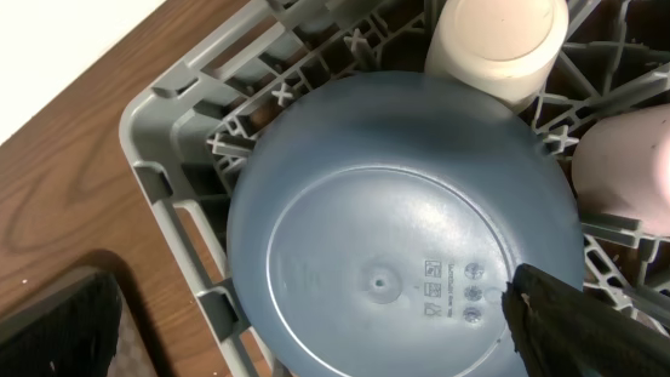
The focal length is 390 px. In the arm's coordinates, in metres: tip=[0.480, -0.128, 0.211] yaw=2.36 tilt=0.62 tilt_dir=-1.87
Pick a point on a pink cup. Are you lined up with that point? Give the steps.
Pink cup: at (650, 172)
Going straight down, the gripper lands at: (370, 254)
Error right in the image ~ 0.118 m
Error up in the image ~ 0.037 m
Image right, in the arm's axes = (cos(yaw), sin(yaw)) = (cos(2.36), sin(2.36)) = (-0.710, 0.704)
Image up, in the arm's axes = (-sin(yaw), cos(yaw)) = (-0.704, -0.710)
Move = error right * image right + error up * image up = 0.118 * (-0.710, 0.704) + 0.037 * (-0.704, -0.710) = (-0.110, 0.057) m
Target = tip + move = (0.480, -0.128) + (-0.110, 0.057) = (0.370, -0.071) m
Distance to move = sqrt((-0.110)**2 + 0.057**2) = 0.124 m
Lined up (within 0.02 m)? 0.124 >= 0.02, so no
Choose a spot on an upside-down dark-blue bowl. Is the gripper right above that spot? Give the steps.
Upside-down dark-blue bowl: at (407, 246)
Going straight down, the gripper lands at: (370, 254)
Error right in the image ~ 0.017 m
Error up in the image ~ 0.004 m
Image right, in the arm's axes = (cos(yaw), sin(yaw)) = (cos(2.36), sin(2.36)) = (-0.710, 0.704)
Image up, in the arm's axes = (-sin(yaw), cos(yaw)) = (-0.704, -0.710)
Move = error right * image right + error up * image up = 0.017 * (-0.710, 0.704) + 0.004 * (-0.704, -0.710) = (-0.015, 0.009) m
Target = tip + move = (0.480, -0.128) + (-0.015, 0.009) = (0.465, -0.119) m
Distance to move = sqrt((-0.015)**2 + 0.009**2) = 0.017 m
Lined up (within 0.02 m)? 0.017 < 0.02, so yes
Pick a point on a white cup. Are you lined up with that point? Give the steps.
White cup: at (498, 27)
Going straight down, the gripper lands at: (370, 254)
Error right in the image ~ 0.060 m
Error up in the image ~ 0.106 m
Image right, in the arm's axes = (cos(yaw), sin(yaw)) = (cos(2.36), sin(2.36)) = (-0.710, 0.704)
Image up, in the arm's axes = (-sin(yaw), cos(yaw)) = (-0.704, -0.710)
Move = error right * image right + error up * image up = 0.060 * (-0.710, 0.704) + 0.106 * (-0.704, -0.710) = (-0.117, -0.033) m
Target = tip + move = (0.480, -0.128) + (-0.117, -0.033) = (0.363, -0.161) m
Distance to move = sqrt((-0.117)**2 + (-0.033)**2) = 0.122 m
Lined up (within 0.02 m)? 0.122 >= 0.02, so no
